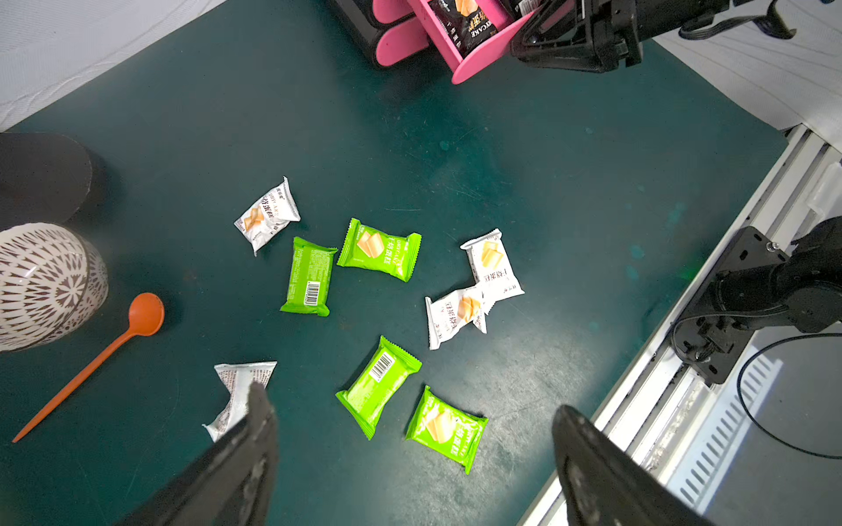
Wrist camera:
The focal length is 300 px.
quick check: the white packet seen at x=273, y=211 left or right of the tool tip Left
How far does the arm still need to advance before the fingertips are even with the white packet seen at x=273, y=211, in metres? About 0.263 metres
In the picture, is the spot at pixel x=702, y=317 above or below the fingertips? Above
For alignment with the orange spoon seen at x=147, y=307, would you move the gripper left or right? Left
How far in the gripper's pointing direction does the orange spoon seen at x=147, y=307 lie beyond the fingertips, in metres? About 0.191 metres
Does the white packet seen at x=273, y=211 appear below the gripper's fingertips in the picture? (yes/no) No
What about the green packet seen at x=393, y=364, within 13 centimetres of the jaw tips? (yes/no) No
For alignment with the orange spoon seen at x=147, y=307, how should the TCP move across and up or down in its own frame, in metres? Left: 0.282 metres, down: 0.099 metres
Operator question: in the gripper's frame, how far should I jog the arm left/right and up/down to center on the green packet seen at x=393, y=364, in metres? Left: 0.024 metres, down: 0.148 metres
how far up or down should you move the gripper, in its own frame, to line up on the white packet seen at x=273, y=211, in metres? Down: 0.024 metres
